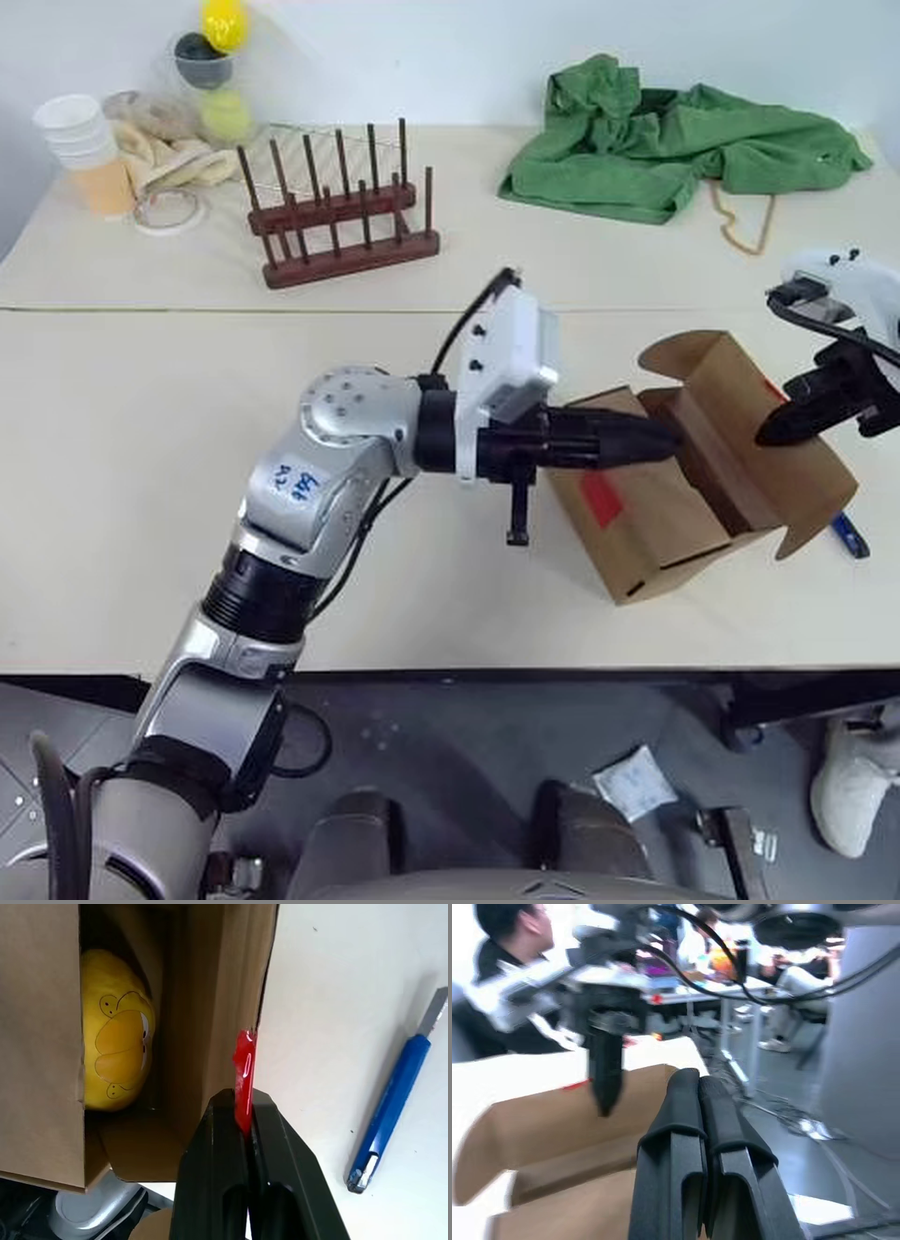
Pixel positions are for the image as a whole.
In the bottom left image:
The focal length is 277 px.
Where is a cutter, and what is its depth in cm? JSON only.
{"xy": [394, 1107], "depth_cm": 19.1}
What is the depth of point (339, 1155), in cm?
21.1
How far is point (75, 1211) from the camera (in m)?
0.359
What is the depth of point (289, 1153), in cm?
6.2
